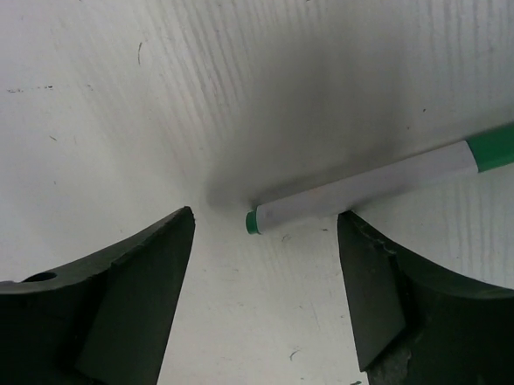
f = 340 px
depth at the green cap @ (251, 216): 15 cm
